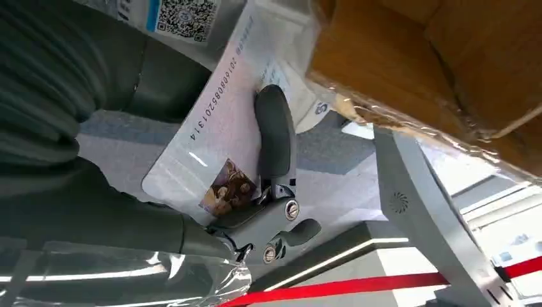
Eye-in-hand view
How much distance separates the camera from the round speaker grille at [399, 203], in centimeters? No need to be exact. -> 121 centimeters.
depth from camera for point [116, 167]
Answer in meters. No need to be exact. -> 1.49 meters.
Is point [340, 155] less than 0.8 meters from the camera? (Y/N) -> N.
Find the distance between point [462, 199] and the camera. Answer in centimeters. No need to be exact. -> 296 centimeters.
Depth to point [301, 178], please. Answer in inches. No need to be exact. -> 77 inches.
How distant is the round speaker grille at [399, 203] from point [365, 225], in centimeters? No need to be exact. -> 199 centimeters.
